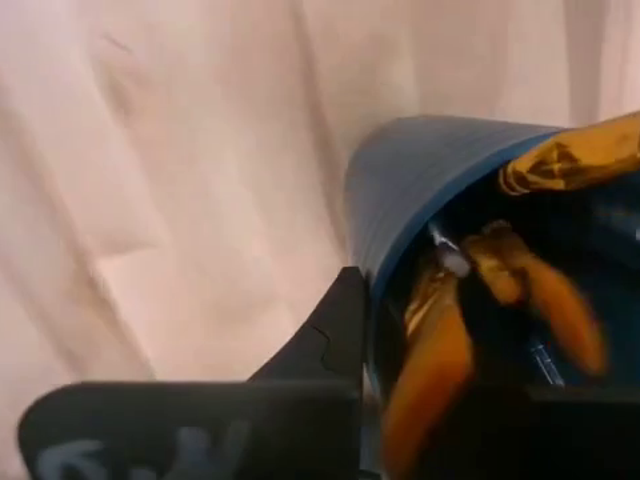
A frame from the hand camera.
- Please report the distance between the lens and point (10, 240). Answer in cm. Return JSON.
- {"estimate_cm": 22.6}
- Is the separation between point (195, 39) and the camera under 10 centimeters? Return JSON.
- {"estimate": false}
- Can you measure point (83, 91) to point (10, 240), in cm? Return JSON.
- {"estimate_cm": 9.1}
